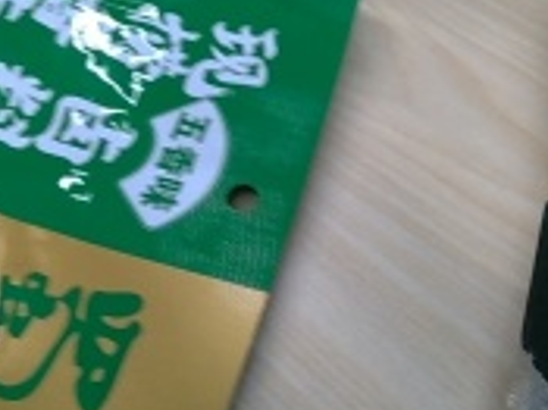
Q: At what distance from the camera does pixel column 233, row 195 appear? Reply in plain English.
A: Maybe 17.0 centimetres.
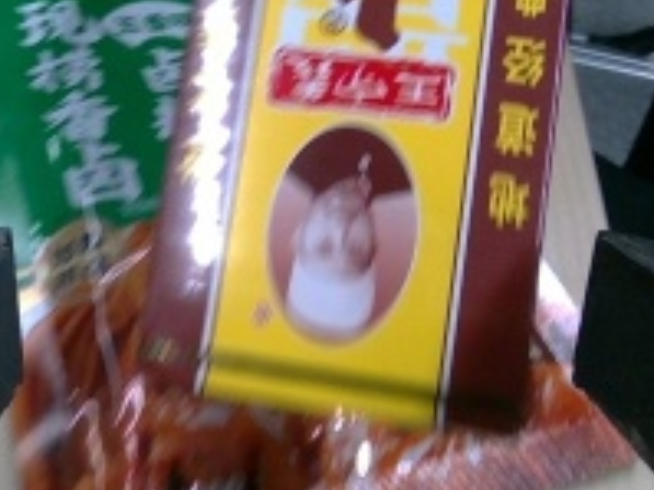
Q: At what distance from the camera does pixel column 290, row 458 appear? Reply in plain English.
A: Maybe 17.2 centimetres.
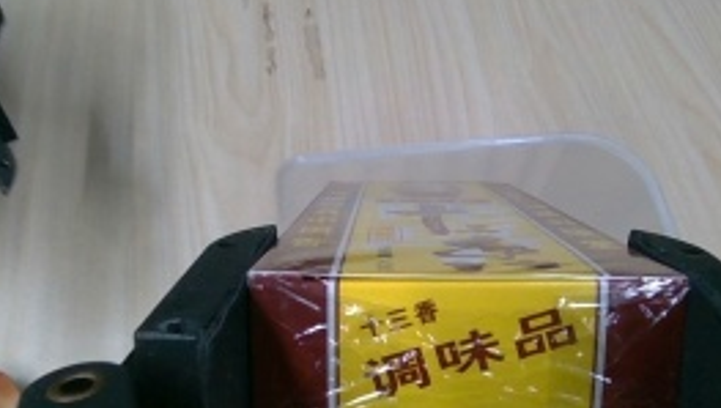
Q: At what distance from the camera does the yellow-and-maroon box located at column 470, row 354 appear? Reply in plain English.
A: Maybe 7.7 centimetres.
